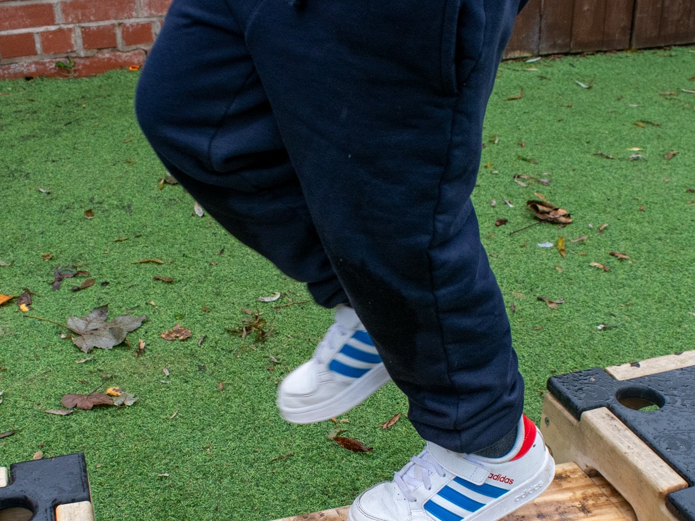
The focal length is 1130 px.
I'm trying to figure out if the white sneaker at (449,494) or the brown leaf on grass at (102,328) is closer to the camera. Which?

white sneaker

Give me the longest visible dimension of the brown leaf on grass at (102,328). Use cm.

10.5

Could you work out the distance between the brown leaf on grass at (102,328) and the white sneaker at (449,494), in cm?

72.5

